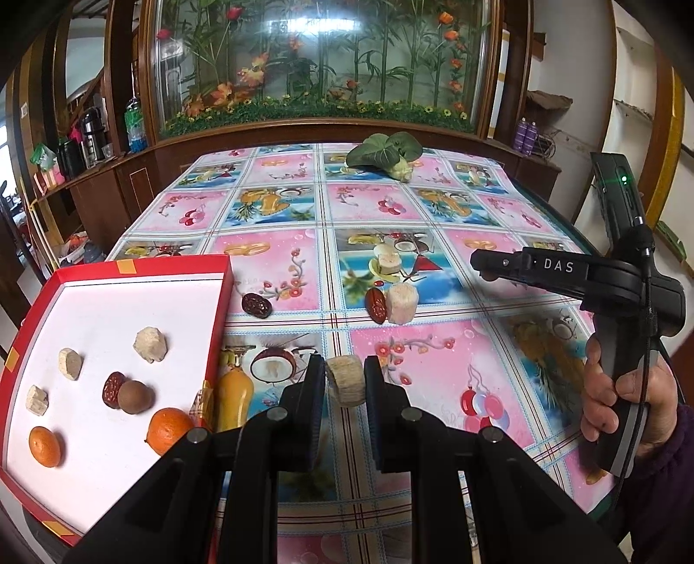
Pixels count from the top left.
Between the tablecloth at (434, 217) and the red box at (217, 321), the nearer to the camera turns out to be the red box.
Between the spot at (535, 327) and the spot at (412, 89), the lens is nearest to the spot at (535, 327).
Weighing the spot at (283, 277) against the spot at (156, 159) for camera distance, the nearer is the spot at (283, 277).
